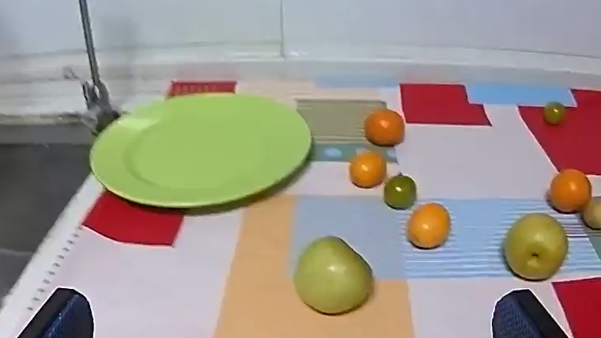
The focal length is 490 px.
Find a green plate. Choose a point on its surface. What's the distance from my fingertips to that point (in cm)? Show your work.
Where the fingertips would meet: pixel (291, 281), depth ≈ 13.1 cm
Green plate: pixel (208, 147), depth ≈ 49.1 cm
Ahead = object depth − fingertip depth = 49.1 − 13.1 = 36.0 cm
Right of the fingertips ≈ -8.5 cm
Down from the fingertips ≈ -4.2 cm
Distance = √(ahead² + right² + down²) = √(36.0² + (-8.5)² + (-4.2)²) = 37.2 cm
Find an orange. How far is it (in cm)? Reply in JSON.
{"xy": [572, 190], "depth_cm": 37.1}
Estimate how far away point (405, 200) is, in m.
0.398
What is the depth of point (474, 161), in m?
0.467
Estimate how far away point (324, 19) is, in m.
0.591
